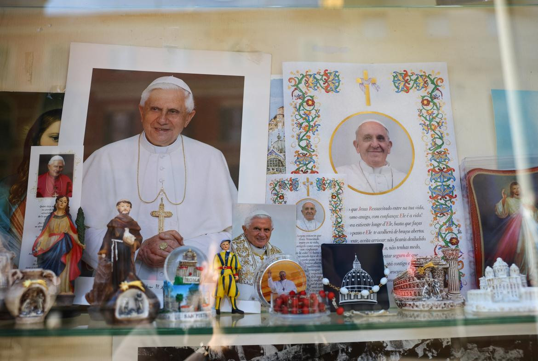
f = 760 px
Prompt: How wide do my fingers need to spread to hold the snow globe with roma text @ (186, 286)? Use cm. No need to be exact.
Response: roughly 6 centimeters

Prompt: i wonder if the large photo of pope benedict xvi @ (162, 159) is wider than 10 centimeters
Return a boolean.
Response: True

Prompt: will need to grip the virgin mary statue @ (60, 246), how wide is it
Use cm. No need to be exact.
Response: Something like 6 centimeters.

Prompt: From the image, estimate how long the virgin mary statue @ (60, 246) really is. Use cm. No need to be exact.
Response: Roughly 11 centimeters at its longest.

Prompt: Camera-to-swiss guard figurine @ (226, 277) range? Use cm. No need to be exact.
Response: Roughly 89 centimeters from the viewpoint.

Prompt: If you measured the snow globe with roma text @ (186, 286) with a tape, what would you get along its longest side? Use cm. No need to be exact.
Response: 8 centimeters end to end.

